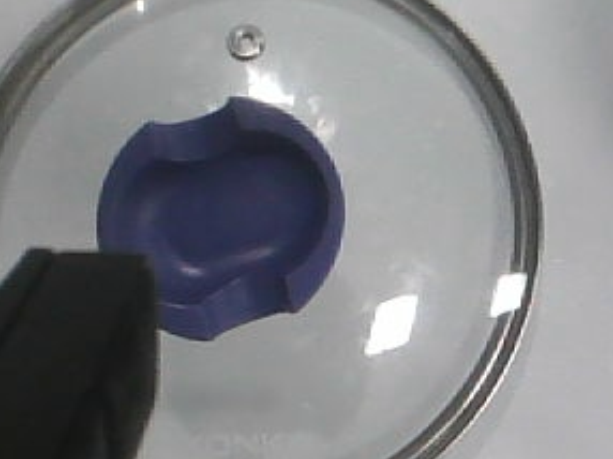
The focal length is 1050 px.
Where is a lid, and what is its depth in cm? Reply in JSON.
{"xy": [253, 114], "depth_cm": 27.0}
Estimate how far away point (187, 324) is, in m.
0.259
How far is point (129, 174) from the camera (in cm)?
26.6
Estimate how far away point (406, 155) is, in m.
0.327
